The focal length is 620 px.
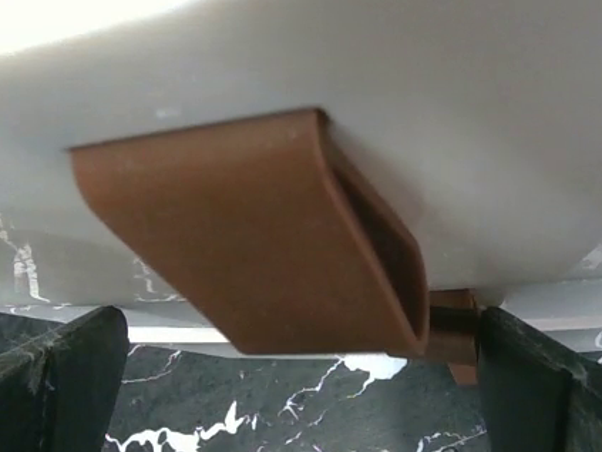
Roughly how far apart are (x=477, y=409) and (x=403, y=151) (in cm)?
18.3

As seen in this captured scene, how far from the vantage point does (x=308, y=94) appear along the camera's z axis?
0.064 metres

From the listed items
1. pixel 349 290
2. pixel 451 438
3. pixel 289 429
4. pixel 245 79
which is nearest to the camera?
pixel 245 79

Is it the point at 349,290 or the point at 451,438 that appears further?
the point at 451,438

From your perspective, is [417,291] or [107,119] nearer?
[107,119]

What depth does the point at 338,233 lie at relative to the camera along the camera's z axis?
0.253ft

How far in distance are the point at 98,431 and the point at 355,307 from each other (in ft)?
0.236

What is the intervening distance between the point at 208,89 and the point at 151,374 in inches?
9.75

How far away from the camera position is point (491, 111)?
66mm

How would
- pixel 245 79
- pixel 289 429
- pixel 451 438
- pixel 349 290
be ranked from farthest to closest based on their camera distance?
1. pixel 289 429
2. pixel 451 438
3. pixel 349 290
4. pixel 245 79

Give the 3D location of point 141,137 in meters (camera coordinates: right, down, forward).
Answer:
(-0.018, -0.010, 0.072)

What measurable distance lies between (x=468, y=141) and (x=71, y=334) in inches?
3.42

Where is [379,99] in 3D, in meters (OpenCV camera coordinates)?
(0.008, -0.013, 0.065)

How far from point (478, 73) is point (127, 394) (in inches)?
10.58

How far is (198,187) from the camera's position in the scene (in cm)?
7.2

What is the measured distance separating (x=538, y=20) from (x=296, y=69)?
0.023m

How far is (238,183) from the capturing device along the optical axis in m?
0.071

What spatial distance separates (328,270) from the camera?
85 millimetres

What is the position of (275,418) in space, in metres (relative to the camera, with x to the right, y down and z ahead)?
(-0.011, 0.082, 0.260)

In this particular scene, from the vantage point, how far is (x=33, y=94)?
0.066 m

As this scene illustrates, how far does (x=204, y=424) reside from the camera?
0.893 feet

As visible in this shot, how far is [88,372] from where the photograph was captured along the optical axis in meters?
0.125

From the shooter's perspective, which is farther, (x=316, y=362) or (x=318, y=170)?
(x=316, y=362)
